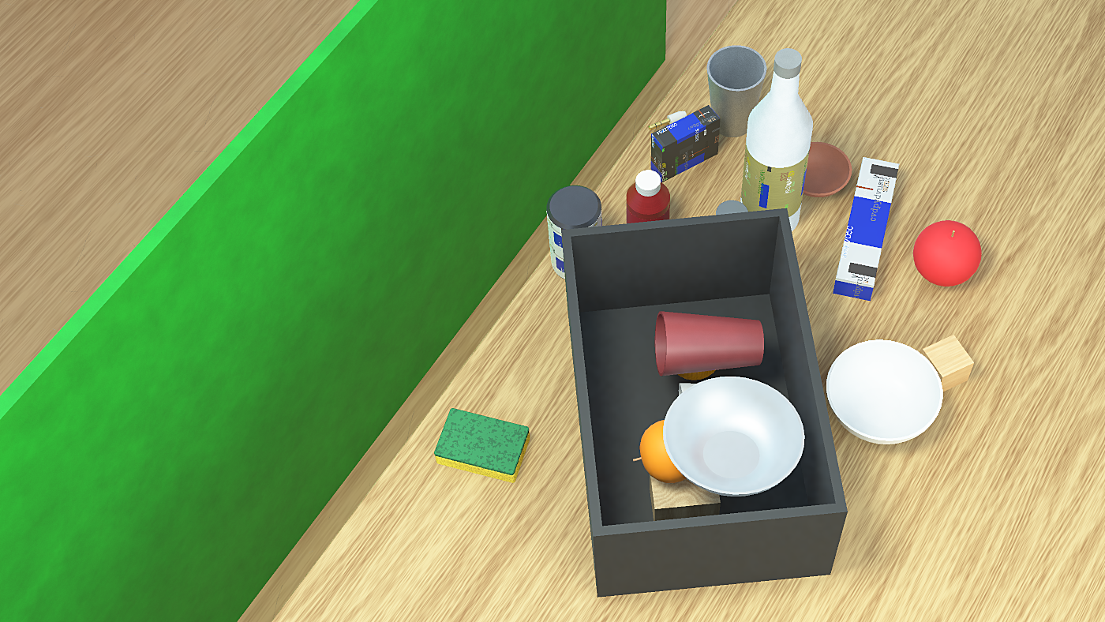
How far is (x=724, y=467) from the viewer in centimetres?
165.8

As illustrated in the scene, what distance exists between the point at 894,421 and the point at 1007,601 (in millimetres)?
241

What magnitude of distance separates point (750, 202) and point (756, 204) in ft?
0.035

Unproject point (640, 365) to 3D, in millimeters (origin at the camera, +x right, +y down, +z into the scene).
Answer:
(106, 65, 1860)

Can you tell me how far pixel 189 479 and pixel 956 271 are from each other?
1025 mm

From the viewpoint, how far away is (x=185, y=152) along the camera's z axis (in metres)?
2.880

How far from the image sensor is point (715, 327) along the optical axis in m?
1.737

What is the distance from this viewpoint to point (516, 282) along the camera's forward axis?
8.834 ft

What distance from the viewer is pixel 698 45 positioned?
2954 mm

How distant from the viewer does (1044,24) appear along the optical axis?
83.10 inches

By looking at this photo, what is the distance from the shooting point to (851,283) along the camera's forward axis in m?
1.873

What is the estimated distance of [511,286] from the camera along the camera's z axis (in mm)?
2688

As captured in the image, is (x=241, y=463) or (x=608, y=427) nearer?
(x=608, y=427)

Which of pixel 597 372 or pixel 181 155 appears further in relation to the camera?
pixel 181 155

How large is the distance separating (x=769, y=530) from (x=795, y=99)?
500mm

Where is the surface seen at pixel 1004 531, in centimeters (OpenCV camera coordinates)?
(50.6, 24.7, 172.8)

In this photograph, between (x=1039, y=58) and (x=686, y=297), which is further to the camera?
(x=1039, y=58)
